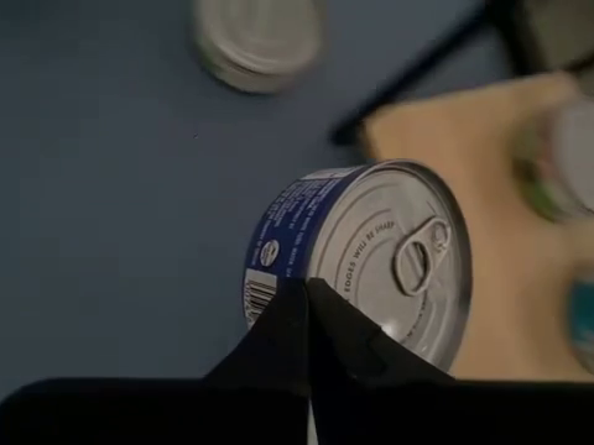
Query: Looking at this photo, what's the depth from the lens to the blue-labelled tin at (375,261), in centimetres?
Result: 13.2 centimetres
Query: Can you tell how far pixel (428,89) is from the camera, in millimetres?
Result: 337 millimetres
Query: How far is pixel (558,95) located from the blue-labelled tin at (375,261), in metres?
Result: 0.281 metres
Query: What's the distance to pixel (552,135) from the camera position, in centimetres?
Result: 26.8 centimetres
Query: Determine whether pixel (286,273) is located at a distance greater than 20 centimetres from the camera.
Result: No
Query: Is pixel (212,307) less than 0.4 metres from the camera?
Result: Yes
